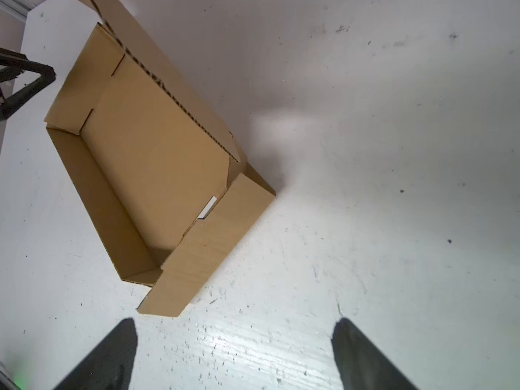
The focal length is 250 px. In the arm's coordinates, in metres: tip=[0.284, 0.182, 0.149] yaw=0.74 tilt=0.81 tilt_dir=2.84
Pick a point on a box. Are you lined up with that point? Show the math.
Box: at (173, 193)
Where the gripper would land if lowered vertically: (312, 285)
Error right in the picture ≈ -0.154 m
Error up in the picture ≈ 0.088 m
Picture right, in the arm's axes = (cos(yaw), sin(yaw)) = (cos(0.74), sin(0.74)) = (0.738, 0.674)
Picture up, in the arm's axes = (-sin(yaw), cos(yaw)) = (-0.674, 0.738)
Move = error right * picture right + error up * picture up = -0.154 * (0.738, 0.674) + 0.088 * (-0.674, 0.738) = (-0.173, -0.039) m
Target = tip + move = (0.284, 0.182) + (-0.173, -0.039) = (0.111, 0.143) m
Distance to move = sqrt((-0.173)^2 + (-0.039)^2) = 0.177 m
Lined up (within 0.02 m)? 0.177 >= 0.02, so no
